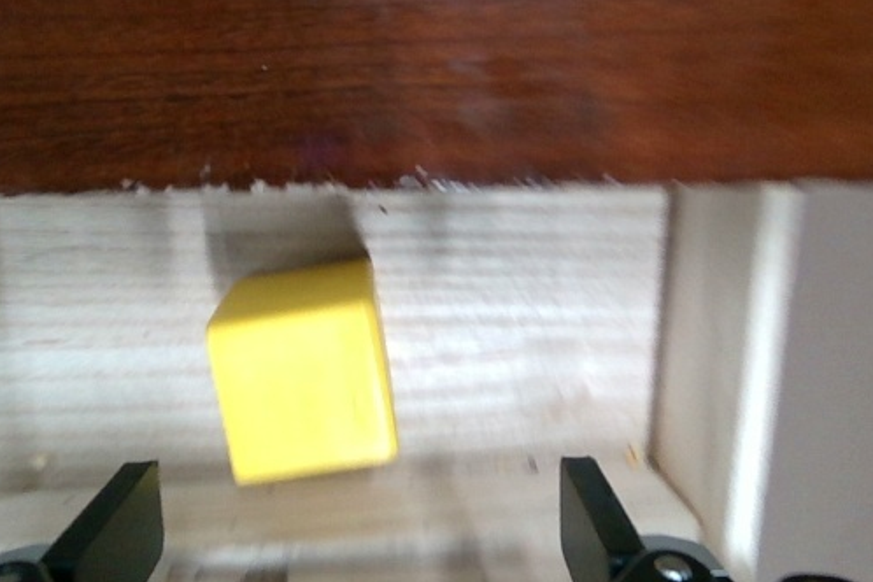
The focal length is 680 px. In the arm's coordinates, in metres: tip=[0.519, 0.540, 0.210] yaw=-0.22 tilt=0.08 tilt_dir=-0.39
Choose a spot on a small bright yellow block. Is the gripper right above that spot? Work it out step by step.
Small bright yellow block: pixel (293, 339)
Where the gripper would land: (359, 427)
Error right in the image ≈ -0.018 m
Error up in the image ≈ 0.025 m
Image right, in the arm's axes = (cos(yaw), sin(yaw)) = (cos(-0.22), sin(-0.22)) = (0.976, -0.218)
Image up, in the arm's axes = (-sin(yaw), cos(yaw)) = (0.218, 0.976)
Move = error right * image right + error up * image up = -0.018 * (0.976, -0.218) + 0.025 * (0.218, 0.976) = (-0.012, 0.028) m
Goal = tip + move = (0.519, 0.540) + (-0.012, 0.028) = (0.507, 0.568) m
Distance to move = sqrt((-0.012)^2 + 0.028^2) = 0.030 m
Lined up (within 0.02 m)? 0.030 >= 0.02, so no
